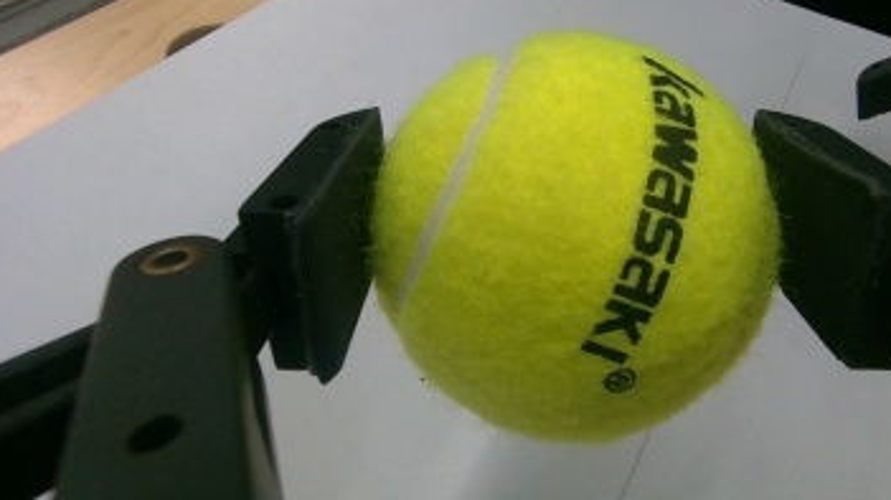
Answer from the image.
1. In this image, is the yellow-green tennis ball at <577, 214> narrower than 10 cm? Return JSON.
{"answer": true}
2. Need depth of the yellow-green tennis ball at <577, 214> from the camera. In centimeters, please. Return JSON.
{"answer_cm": 7.4}
